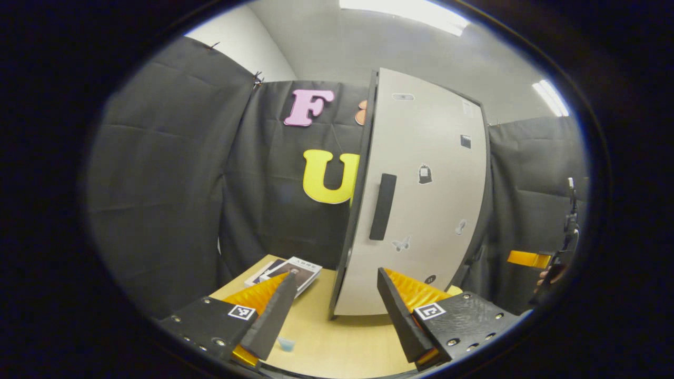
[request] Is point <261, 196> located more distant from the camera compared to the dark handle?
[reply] Yes
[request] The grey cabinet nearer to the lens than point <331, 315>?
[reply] Yes
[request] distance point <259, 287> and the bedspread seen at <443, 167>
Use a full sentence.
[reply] I can't see the bedspread here.
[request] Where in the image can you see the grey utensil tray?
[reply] The camera can't see the grey utensil tray from here.
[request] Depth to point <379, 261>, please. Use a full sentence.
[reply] Relative to the camera, point <379, 261> sits at a depth of 41.7 cm.
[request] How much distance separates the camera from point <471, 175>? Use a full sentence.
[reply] As far as I can tell, point <471, 175> is 38.5 cm from the camera.
